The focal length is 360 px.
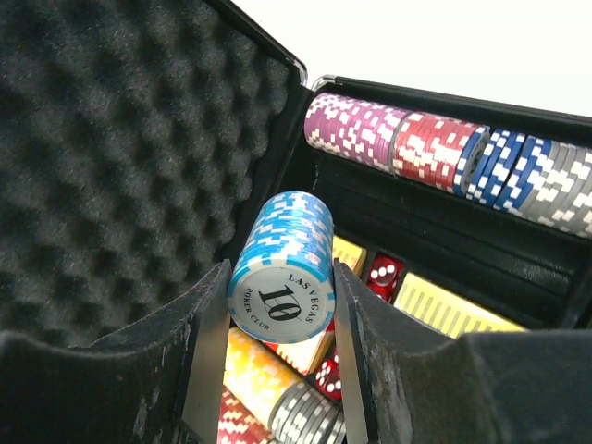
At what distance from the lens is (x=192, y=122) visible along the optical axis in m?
0.22

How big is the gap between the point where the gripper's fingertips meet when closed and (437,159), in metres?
0.11

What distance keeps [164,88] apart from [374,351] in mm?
187

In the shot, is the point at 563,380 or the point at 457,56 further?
the point at 457,56

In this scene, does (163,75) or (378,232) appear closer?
(163,75)

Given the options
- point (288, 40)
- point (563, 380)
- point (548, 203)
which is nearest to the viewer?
point (563, 380)

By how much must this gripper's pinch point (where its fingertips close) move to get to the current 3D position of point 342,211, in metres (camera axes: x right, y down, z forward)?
(0.038, -0.029, 0.115)

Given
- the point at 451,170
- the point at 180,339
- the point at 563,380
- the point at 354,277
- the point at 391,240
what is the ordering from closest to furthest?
the point at 563,380 → the point at 180,339 → the point at 354,277 → the point at 451,170 → the point at 391,240

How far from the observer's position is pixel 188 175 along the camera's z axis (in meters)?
0.23

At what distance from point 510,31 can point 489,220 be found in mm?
124

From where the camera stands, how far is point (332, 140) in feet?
0.78

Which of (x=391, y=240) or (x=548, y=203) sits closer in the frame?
(x=548, y=203)

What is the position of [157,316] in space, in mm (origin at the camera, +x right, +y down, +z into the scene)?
(-36, 23, 92)

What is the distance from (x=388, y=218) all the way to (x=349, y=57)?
0.14 m

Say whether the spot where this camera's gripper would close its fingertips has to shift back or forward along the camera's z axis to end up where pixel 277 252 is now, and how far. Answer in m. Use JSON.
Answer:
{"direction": "back", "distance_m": 0.024}

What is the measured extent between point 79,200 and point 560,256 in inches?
9.86

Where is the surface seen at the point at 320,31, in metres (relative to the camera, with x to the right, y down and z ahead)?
(0.019, -0.164, 0.308)

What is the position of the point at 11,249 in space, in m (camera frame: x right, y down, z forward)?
(-0.140, 0.012, 0.175)

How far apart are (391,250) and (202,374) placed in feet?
0.52

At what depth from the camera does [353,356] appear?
94 mm

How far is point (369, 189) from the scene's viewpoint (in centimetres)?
25.3

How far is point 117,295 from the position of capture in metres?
0.23

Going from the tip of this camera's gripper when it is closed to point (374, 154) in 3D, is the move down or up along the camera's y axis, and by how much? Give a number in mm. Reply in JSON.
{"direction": "up", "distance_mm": 62}

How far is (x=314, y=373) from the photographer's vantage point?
0.776 ft

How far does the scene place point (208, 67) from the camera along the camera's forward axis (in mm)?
215

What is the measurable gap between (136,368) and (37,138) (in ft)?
0.51

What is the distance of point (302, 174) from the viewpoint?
0.889 feet
